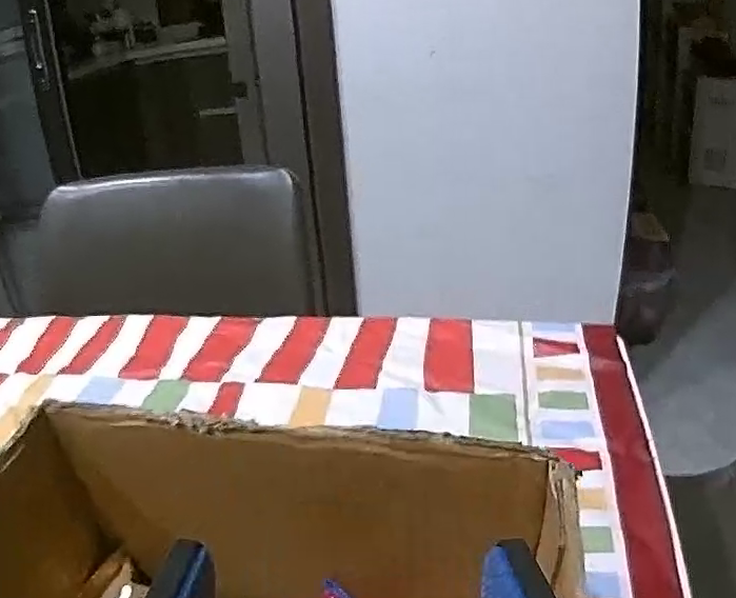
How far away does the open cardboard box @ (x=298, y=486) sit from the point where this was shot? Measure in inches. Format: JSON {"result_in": 10}
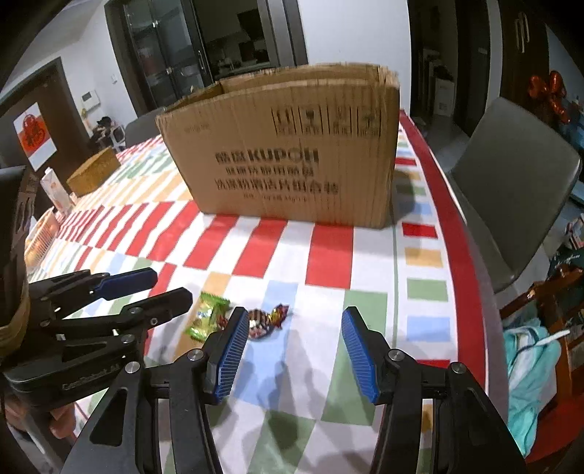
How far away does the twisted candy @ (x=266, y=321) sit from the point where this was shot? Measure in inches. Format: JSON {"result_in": 7}
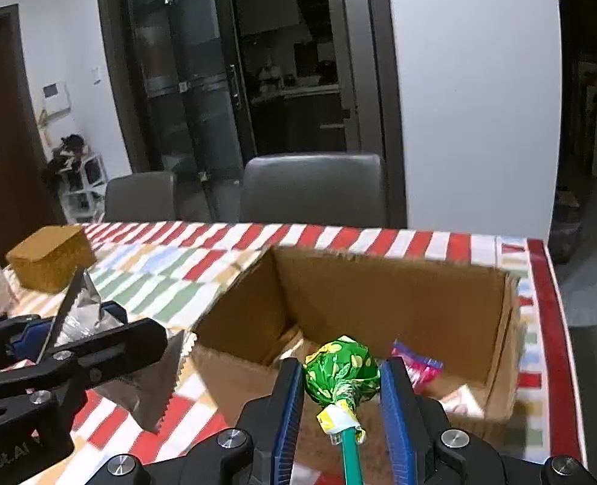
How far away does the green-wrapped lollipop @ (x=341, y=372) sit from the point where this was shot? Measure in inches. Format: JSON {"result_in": 4}
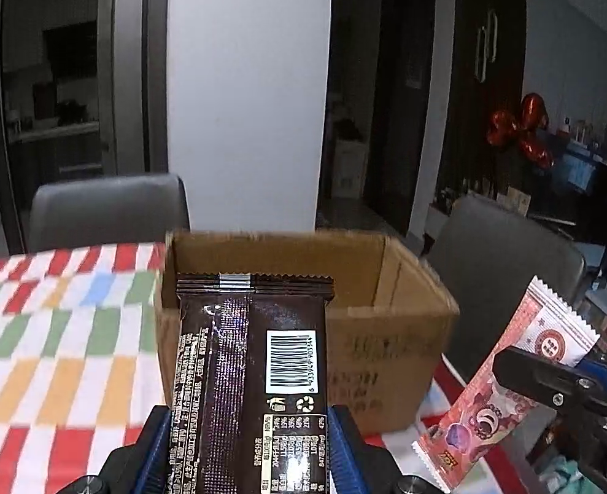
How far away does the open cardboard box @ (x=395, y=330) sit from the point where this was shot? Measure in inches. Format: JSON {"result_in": 10}
